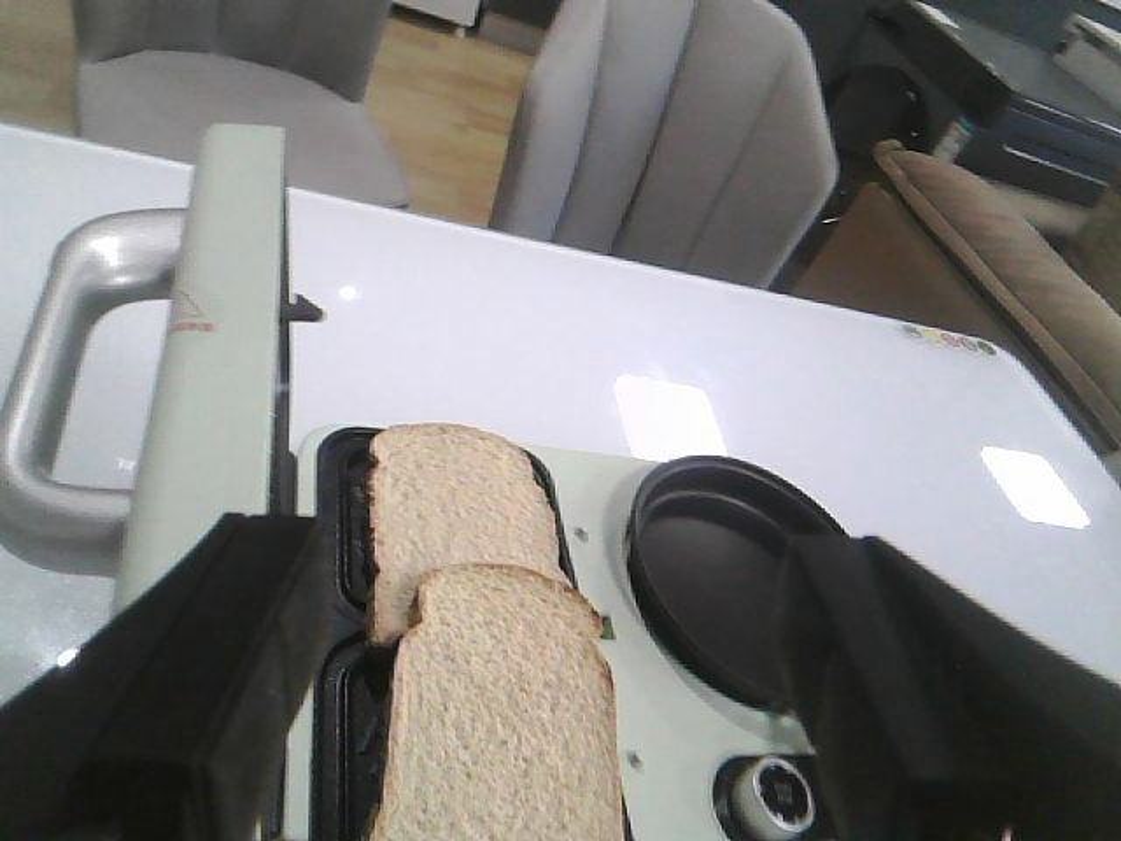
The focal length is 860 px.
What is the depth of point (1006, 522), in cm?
77.3
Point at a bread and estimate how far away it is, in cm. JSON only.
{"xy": [500, 754], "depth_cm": 36.5}
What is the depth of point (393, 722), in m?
0.35
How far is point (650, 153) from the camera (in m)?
1.31
